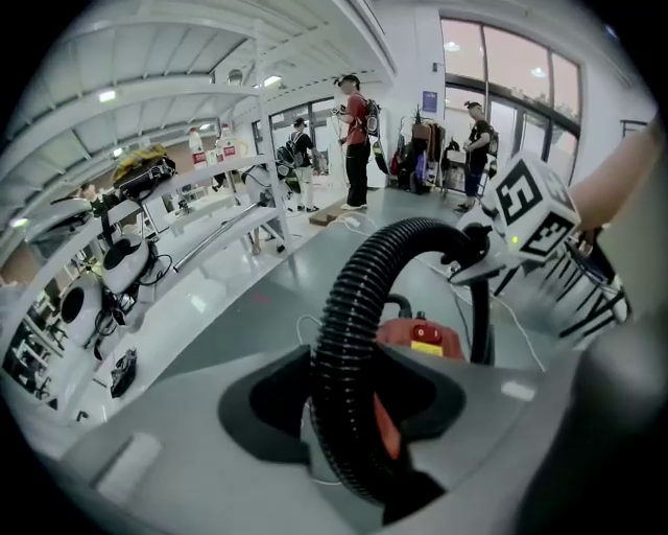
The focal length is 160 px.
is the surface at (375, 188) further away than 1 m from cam yep
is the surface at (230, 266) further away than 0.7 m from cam yep
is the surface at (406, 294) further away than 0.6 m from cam yep
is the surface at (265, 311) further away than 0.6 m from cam yep
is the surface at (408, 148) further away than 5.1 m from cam nope
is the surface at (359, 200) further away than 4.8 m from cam nope
